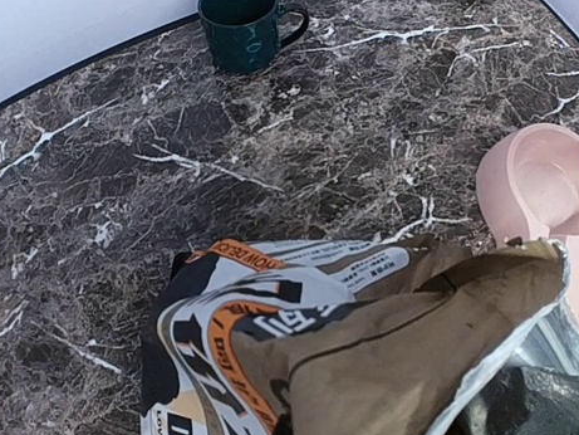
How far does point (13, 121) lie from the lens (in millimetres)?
477

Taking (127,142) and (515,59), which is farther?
(515,59)

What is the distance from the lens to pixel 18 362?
1.218 feet

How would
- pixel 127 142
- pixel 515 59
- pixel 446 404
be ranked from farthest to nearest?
pixel 515 59, pixel 127 142, pixel 446 404

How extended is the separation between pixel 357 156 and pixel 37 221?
0.361 m

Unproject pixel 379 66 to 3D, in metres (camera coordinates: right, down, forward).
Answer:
(0.109, -0.183, 0.493)

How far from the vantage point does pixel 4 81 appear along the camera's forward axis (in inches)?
19.12

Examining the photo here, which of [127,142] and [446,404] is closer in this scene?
[446,404]

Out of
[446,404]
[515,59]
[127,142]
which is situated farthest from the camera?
[515,59]

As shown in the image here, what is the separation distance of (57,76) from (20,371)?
1.250 feet

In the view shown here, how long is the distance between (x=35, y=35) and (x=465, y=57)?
56.0 centimetres

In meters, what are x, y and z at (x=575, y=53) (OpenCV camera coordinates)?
(0.425, -0.239, 0.509)

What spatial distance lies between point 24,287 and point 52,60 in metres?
0.309

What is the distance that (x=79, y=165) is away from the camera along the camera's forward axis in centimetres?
45.0

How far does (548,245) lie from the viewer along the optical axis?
10.1 cm

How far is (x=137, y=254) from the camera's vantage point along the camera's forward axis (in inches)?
16.25

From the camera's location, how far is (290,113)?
0.468m

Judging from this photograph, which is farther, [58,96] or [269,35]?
[58,96]

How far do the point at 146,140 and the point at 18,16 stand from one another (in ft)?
0.789

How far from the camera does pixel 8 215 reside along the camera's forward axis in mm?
430

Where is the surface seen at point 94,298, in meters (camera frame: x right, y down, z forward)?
(-0.194, 0.082, 0.397)

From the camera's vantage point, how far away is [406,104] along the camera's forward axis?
1.547ft

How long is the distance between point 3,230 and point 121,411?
0.812ft
